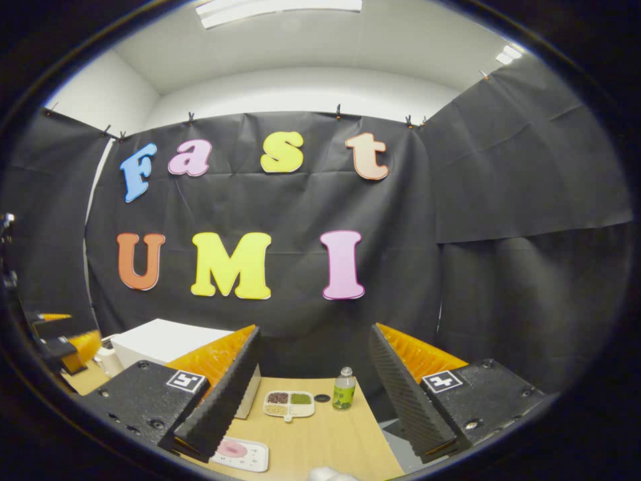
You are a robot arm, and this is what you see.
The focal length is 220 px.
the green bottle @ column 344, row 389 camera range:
44.9 centimeters
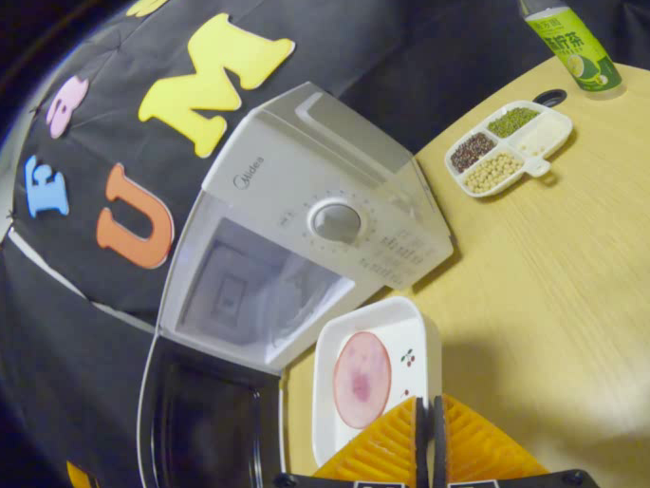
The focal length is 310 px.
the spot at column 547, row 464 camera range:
10.0 centimeters
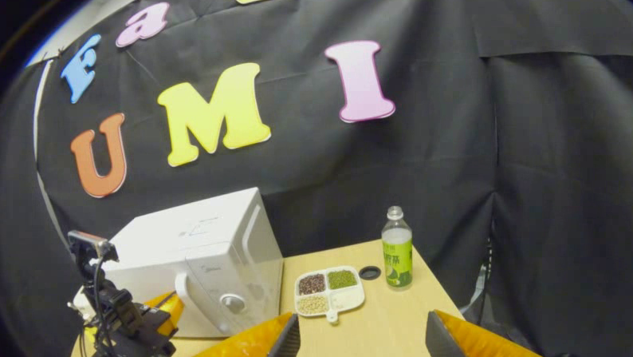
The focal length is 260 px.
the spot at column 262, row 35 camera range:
69.7 centimeters
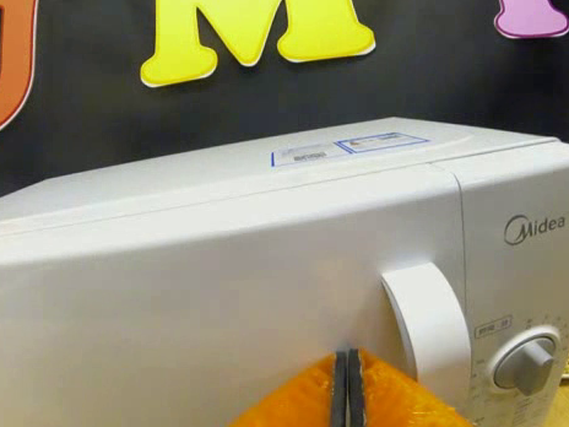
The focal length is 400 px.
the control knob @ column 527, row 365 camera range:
14.1 centimeters
